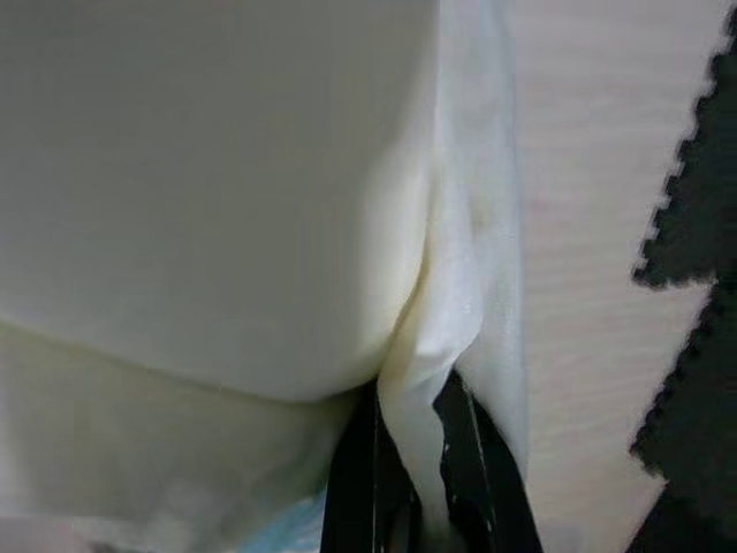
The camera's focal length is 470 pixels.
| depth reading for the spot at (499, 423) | 7.5 cm |
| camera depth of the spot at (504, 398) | 7.6 cm |
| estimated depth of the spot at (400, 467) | 7.3 cm |
